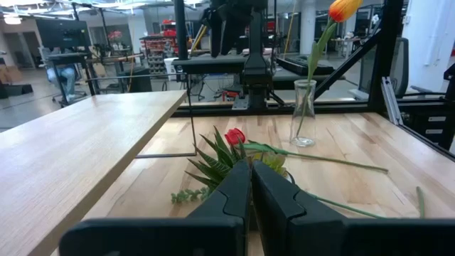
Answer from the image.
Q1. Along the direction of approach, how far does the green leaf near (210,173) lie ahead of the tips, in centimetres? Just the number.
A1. 16.8

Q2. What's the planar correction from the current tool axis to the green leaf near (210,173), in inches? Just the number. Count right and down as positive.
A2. (-1.4, 4.0)

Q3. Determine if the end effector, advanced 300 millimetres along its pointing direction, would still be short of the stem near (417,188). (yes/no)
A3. no

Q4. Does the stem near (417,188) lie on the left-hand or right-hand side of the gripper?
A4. right

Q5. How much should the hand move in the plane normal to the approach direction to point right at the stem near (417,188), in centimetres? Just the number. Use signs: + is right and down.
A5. (30.7, 16.9)

